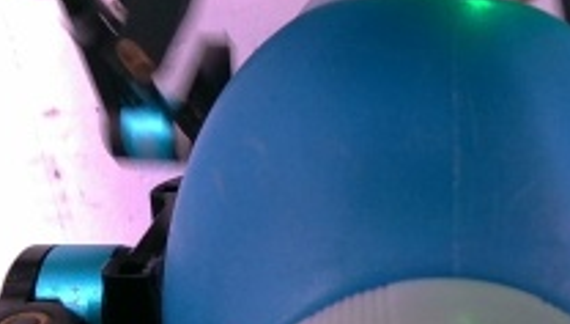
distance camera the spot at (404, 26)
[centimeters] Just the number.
8.3
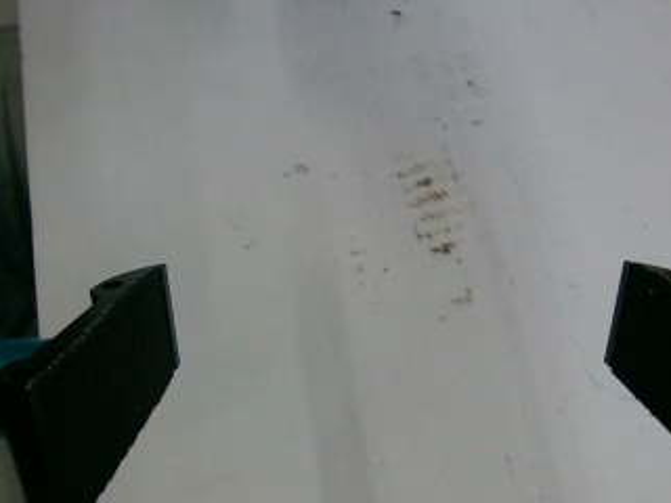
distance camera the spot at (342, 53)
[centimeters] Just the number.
32.0
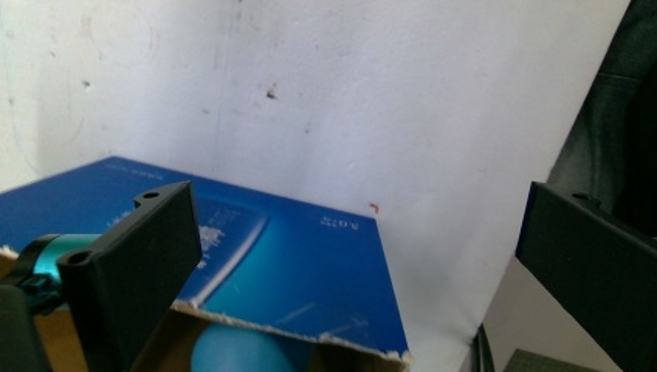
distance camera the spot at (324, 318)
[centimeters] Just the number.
17.1
